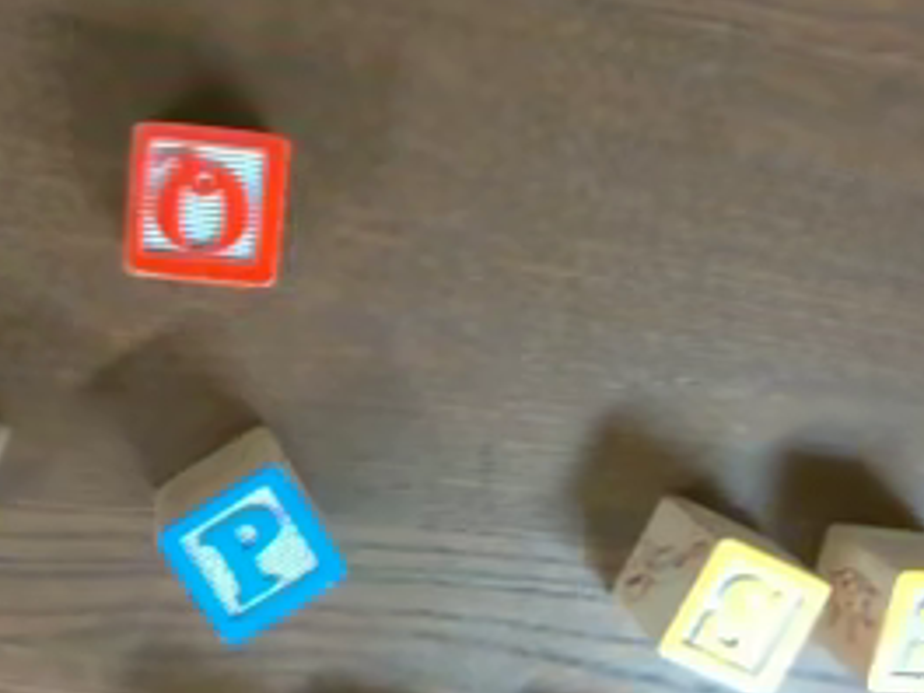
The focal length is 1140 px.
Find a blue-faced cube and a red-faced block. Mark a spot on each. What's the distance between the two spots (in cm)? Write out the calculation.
Blue-faced cube: at (246, 540), depth ≈ 23.9 cm
Red-faced block: at (208, 190), depth ≈ 22.3 cm
Gap across the image ≈ 7.2 cm
Depth gap = 23.9 - 22.3 = 1.6 cm
Distance = √(gap across the image² + depth gap²) = √(7.2² + 1.6²) = 7.4 cm
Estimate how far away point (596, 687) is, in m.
0.29
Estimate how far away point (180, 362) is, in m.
0.26
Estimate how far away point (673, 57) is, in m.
0.26
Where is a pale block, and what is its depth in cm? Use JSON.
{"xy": [922, 603], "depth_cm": 26.0}
